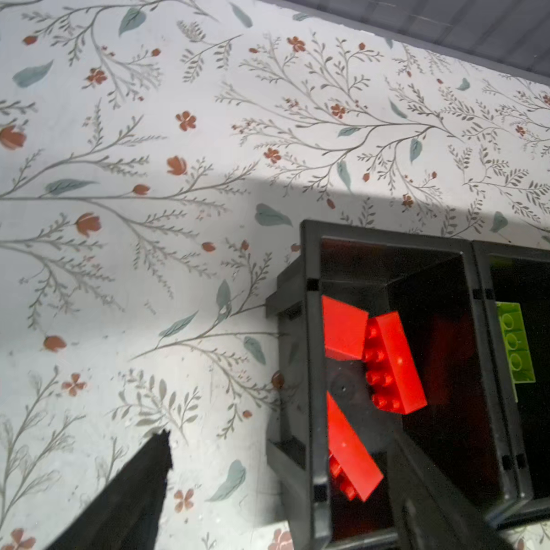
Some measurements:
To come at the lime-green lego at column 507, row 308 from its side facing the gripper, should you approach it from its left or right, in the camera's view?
left
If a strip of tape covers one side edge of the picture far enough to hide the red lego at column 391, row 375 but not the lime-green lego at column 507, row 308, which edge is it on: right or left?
left
